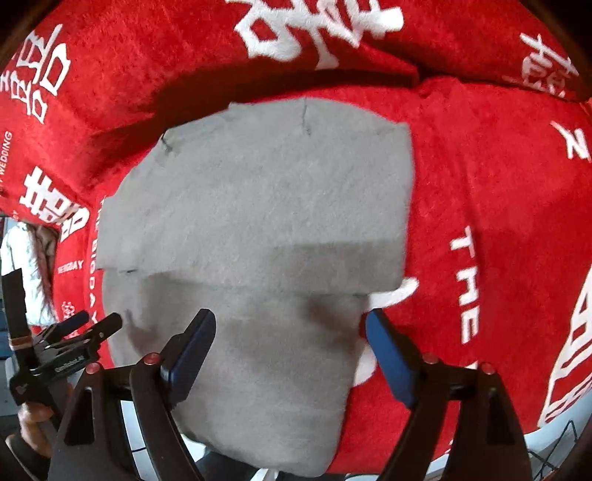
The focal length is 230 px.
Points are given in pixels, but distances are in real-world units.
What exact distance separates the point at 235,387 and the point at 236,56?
0.333 metres

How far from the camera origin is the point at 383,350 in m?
0.092

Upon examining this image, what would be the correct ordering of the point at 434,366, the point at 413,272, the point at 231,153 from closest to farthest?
the point at 434,366, the point at 413,272, the point at 231,153

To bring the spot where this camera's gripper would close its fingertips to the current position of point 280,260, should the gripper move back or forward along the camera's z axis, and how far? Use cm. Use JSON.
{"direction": "forward", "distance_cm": 6.5}

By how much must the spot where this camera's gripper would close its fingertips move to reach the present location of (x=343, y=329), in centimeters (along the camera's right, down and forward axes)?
(4.3, 2.8, 4.4)

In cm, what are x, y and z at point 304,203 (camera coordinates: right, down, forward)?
(1.4, -4.0, 19.7)

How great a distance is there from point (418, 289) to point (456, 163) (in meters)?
0.130

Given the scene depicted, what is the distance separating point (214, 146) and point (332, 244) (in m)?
0.185

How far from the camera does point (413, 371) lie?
0.216ft

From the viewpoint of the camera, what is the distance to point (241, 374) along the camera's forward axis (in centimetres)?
19.3

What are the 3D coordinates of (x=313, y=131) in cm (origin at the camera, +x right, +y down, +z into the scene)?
(2.5, -11.7, 20.5)

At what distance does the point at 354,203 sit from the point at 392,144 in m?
0.070

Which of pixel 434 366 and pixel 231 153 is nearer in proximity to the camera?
pixel 434 366

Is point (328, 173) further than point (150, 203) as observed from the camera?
No

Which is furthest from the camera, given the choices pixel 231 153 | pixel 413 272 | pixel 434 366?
pixel 231 153

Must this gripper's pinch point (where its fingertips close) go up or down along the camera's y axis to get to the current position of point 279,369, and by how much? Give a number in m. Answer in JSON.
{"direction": "down", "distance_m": 0.069}

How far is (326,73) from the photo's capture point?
0.192 m

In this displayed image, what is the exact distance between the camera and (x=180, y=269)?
0.230 metres

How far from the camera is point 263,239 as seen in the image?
20.3 cm

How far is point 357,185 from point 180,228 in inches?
7.56

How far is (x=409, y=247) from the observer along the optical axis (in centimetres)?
17.3

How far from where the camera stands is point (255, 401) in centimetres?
18.7

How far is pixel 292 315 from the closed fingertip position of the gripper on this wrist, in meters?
0.058

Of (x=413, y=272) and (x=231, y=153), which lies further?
(x=231, y=153)

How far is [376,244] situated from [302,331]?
0.092 meters

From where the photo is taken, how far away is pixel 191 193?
0.243 metres

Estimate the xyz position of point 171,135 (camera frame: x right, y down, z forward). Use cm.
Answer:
(-17.4, -16.9, 27.7)
